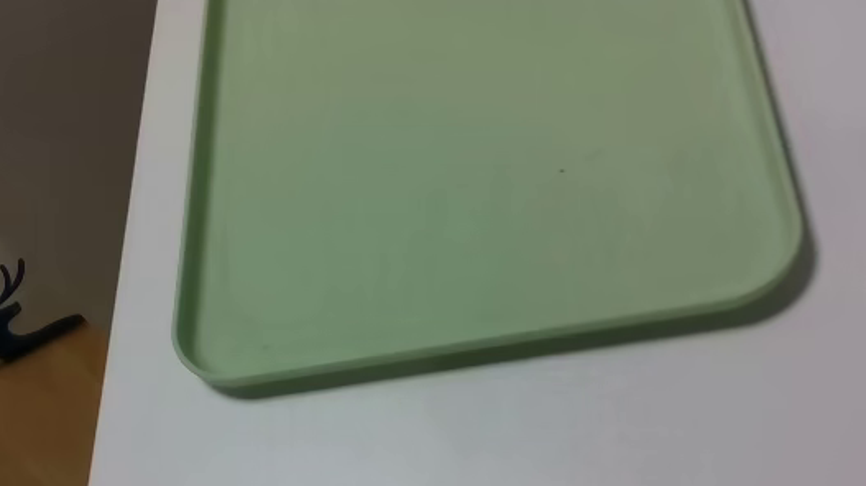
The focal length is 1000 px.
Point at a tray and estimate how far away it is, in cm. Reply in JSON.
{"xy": [474, 153], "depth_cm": 43.4}
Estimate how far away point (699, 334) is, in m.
0.367
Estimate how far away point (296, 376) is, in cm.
40.2
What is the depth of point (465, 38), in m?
0.468
